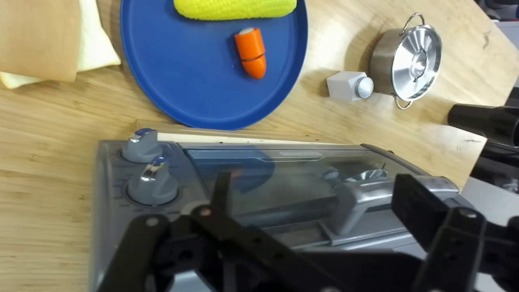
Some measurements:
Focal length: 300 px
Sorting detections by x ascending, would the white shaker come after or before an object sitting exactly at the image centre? after
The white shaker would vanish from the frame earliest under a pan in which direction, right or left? left
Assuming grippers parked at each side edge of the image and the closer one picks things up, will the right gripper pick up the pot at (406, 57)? yes
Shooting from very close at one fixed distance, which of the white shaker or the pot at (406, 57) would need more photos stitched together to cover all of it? the pot
